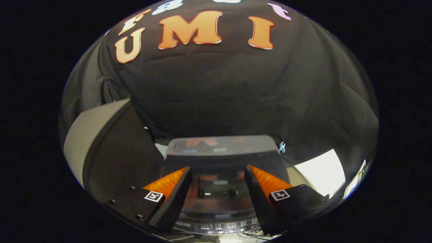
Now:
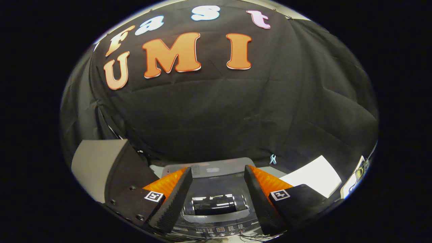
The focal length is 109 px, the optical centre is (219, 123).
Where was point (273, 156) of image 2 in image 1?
[283, 143]
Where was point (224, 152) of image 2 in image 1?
[234, 133]
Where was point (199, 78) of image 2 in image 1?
[219, 51]
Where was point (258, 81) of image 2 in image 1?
[278, 62]
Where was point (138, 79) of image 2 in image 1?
[151, 50]
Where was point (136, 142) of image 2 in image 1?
[141, 118]
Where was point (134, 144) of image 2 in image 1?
[140, 120]
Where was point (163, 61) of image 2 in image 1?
[180, 34]
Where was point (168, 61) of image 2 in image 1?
[186, 34]
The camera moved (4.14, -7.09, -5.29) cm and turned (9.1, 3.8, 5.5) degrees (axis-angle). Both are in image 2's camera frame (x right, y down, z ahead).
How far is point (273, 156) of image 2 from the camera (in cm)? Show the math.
Same point in image 1: (283, 143)
Lens distortion: too large to triangulate
Depth ~ 115.4 cm
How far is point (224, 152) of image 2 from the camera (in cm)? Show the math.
Same point in image 1: (234, 133)
Lens distortion: too large to triangulate
Depth ~ 100.0 cm
